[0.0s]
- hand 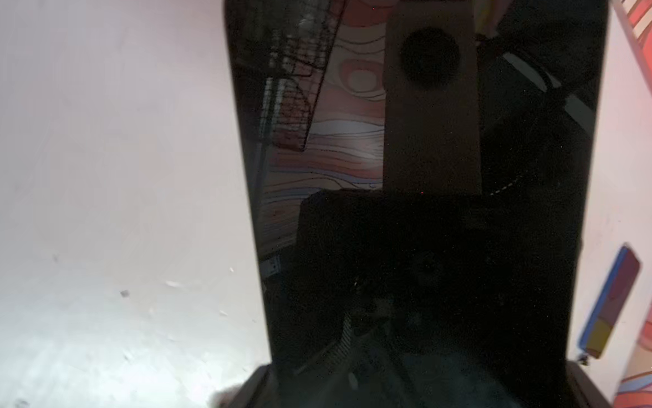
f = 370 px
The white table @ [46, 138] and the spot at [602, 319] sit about 58.5 cm from each other.
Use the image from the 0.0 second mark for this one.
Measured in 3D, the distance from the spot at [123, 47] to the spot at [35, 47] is 2.6 cm.
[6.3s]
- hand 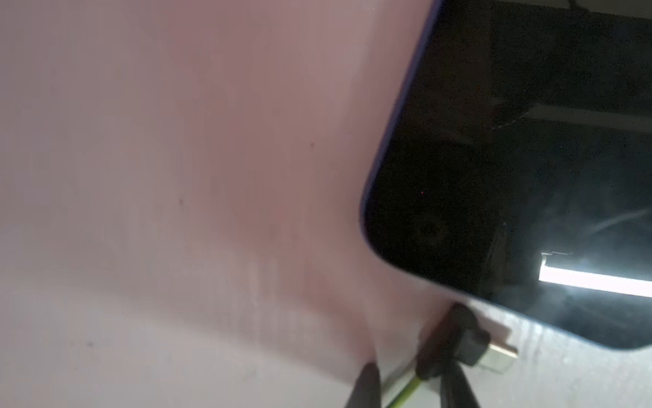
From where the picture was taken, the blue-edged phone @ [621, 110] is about 5.0 cm away.
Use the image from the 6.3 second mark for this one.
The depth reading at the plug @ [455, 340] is 8.4 cm.
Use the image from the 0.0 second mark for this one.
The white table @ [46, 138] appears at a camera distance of 16.8 cm.
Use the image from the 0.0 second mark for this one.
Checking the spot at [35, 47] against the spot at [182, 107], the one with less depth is the spot at [35, 47].
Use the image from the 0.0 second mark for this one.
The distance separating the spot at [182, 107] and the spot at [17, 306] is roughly 9.6 cm.
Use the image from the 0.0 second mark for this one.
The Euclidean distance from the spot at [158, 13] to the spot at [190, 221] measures 8.7 cm.
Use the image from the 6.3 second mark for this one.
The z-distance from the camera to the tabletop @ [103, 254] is 9.8 cm.
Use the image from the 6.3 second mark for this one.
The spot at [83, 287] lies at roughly 10.4 cm from the camera.
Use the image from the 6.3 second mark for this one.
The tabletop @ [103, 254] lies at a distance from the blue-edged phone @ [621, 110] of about 10.9 cm.
